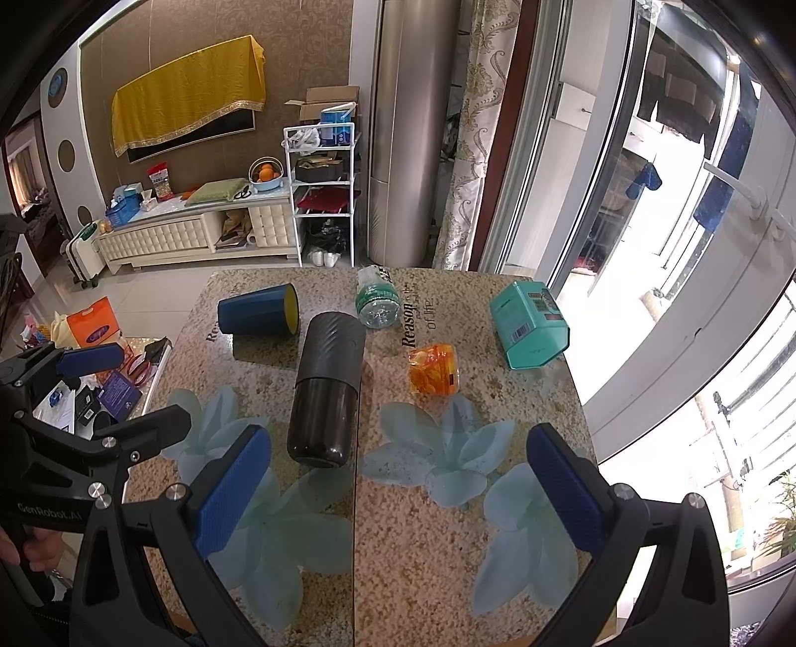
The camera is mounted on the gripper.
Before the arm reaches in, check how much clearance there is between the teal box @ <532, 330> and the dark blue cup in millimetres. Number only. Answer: 280
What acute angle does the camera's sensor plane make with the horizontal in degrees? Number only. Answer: 43
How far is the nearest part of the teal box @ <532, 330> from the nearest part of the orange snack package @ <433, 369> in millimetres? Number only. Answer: 78
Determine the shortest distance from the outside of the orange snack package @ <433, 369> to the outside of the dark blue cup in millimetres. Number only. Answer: 163
